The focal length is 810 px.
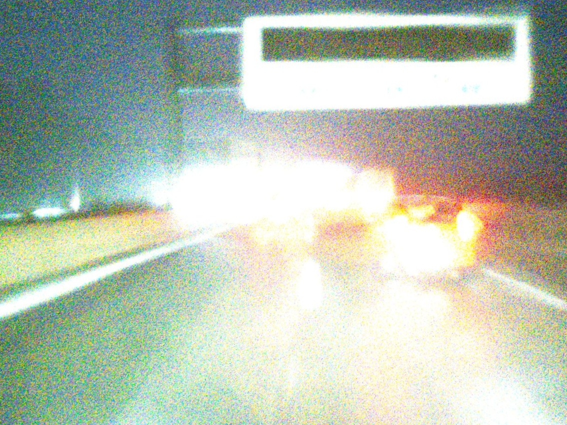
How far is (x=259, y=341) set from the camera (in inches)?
333

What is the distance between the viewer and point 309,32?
36.3 m

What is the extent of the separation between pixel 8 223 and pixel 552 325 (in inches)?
392

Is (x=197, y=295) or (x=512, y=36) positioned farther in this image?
(x=512, y=36)

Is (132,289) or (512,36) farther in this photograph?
(512,36)

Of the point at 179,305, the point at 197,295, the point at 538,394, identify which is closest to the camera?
the point at 538,394

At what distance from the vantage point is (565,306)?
11.1 metres

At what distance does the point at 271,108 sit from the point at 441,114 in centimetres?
773

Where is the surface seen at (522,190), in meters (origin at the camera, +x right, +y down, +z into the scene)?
(10.82, -0.96, 36.04)

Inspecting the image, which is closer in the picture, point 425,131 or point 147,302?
point 147,302

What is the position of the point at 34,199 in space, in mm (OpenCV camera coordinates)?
(-5665, -289, 18549)

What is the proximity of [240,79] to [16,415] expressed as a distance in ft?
103

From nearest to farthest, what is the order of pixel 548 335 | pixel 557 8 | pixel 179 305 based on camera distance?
1. pixel 548 335
2. pixel 179 305
3. pixel 557 8

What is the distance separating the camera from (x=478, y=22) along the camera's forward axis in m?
36.0

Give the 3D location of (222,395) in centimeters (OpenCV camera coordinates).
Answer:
(-46, 133, 617)

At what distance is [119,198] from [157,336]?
16458mm

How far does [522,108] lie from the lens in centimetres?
3601

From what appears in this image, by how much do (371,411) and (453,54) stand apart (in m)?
32.0

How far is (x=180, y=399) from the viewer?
6.11 meters

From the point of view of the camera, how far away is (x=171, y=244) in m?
22.7

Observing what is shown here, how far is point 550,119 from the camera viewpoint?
35.7m

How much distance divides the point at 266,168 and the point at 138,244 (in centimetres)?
1490

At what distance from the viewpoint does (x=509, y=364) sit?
7428mm
